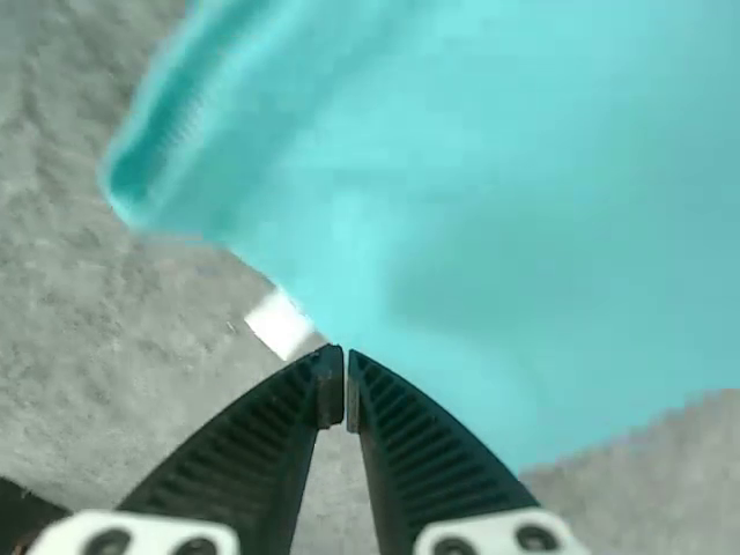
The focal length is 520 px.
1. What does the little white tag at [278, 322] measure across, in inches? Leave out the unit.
0.8
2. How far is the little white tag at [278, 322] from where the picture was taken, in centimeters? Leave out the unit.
17.9
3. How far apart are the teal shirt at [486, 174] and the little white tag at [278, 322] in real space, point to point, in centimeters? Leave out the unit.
8.5
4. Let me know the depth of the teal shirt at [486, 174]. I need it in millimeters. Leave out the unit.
143
